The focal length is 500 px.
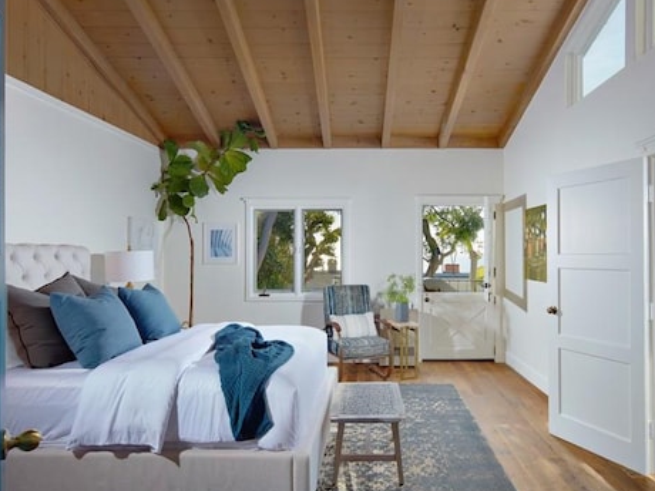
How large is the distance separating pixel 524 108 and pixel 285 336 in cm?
356

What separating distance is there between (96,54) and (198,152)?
142 centimetres

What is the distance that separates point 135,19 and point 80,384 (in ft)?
9.91

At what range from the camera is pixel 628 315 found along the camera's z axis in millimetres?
3052

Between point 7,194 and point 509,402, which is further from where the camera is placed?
point 509,402

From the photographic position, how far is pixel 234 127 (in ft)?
19.4

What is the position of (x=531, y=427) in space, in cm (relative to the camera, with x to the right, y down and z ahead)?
(157, 140, 376)

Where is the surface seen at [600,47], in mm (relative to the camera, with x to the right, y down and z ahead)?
(2108, -1529, 3755)

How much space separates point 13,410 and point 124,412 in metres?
0.55

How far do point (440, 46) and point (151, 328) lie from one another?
3.38 metres

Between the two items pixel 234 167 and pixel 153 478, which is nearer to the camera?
pixel 153 478

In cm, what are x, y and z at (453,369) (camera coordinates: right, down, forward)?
(144, 141, 565)

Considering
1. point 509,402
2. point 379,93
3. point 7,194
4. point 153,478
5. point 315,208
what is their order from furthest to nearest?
1. point 315,208
2. point 379,93
3. point 509,402
4. point 7,194
5. point 153,478

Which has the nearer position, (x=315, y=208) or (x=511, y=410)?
(x=511, y=410)

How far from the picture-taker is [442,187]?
19.9 ft

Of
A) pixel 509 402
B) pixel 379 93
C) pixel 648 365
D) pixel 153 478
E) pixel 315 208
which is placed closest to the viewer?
pixel 153 478

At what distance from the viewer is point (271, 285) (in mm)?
6276

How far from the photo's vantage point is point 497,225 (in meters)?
5.97

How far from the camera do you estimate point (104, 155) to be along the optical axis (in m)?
4.85

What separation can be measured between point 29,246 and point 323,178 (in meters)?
3.36

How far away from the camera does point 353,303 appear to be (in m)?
5.66

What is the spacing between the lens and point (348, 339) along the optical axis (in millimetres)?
5199

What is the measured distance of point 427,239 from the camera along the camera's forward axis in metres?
6.17
